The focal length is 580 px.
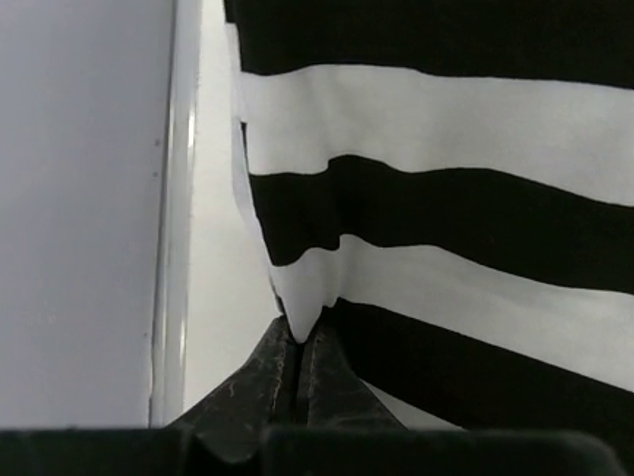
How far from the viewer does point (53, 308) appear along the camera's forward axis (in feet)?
0.69

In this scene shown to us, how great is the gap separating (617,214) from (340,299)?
0.07 metres

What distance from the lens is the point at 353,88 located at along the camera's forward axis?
0.15 m

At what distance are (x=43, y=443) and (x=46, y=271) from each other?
0.19m

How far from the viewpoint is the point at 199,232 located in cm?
17.7

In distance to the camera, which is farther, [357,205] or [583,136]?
[357,205]

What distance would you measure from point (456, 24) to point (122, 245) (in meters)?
0.14

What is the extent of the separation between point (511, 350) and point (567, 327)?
0.01 m

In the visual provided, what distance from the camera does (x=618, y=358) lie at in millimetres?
129

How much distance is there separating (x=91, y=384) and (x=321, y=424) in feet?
0.55

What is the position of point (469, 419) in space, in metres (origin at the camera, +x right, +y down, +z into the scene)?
(0.039, 0.046, 0.142)

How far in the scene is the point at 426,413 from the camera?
0.15 m

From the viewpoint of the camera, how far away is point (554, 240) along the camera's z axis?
134 mm

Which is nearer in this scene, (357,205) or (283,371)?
(283,371)

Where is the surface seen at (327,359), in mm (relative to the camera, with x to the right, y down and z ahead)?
(2, 24, 111)

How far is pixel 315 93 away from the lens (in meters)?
0.15

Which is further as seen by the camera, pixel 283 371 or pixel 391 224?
pixel 391 224

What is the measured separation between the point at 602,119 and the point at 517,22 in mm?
29

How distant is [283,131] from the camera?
0.15 m

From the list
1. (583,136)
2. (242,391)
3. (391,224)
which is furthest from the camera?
(391,224)

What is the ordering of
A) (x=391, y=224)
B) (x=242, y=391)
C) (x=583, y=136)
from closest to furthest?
(x=242, y=391) < (x=583, y=136) < (x=391, y=224)

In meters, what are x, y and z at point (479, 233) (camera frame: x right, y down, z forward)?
(0.040, -0.001, 0.142)

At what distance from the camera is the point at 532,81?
0.436ft
